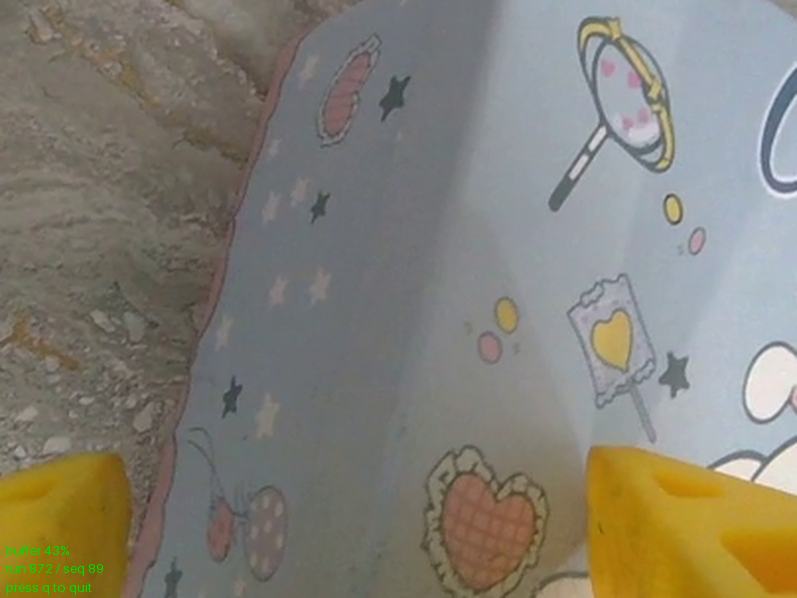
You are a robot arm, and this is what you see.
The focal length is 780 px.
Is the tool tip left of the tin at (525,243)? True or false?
true
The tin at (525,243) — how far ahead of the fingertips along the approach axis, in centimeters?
0.8
